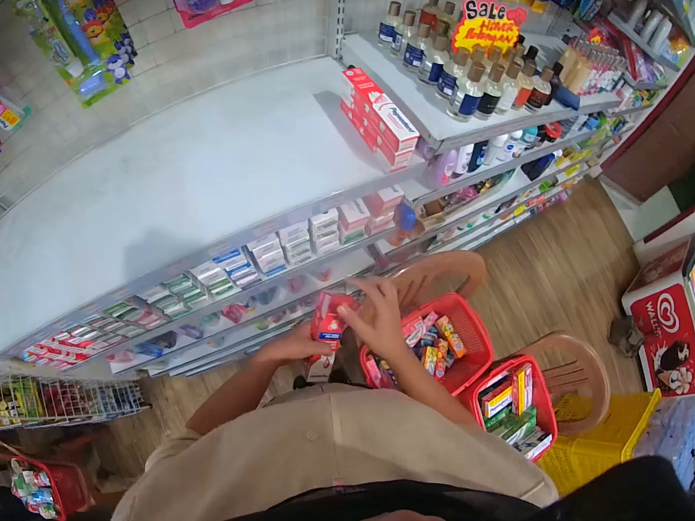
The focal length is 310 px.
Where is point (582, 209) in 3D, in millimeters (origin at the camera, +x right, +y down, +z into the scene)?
(1911, -396, 1910)

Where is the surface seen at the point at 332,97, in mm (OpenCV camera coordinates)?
(-24, -286, 485)

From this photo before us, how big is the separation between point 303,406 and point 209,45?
59.4cm

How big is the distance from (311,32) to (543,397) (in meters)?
1.239

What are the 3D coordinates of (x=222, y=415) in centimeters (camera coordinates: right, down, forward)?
(-18.8, 24.0, 39.8)

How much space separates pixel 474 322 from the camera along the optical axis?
89.8cm

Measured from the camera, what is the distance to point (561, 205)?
6.204 feet

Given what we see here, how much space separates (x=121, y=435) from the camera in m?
1.126

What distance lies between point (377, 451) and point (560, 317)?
1.825m

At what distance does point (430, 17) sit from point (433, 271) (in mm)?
642

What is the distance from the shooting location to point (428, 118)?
1.392 feet

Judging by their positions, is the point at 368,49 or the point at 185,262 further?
the point at 368,49

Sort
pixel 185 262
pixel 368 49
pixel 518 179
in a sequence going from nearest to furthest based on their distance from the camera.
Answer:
pixel 185 262, pixel 368 49, pixel 518 179

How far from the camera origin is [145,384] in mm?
1245

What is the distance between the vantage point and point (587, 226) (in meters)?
1.804

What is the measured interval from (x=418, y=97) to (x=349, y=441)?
19.32 inches

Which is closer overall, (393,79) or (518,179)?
(393,79)

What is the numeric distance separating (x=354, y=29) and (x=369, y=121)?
1.098 ft

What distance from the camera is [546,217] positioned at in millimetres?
1792

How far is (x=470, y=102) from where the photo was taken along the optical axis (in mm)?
390

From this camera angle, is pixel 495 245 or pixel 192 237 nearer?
pixel 192 237

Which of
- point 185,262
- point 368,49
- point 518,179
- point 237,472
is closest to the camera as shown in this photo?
point 237,472

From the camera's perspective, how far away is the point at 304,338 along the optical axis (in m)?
0.511
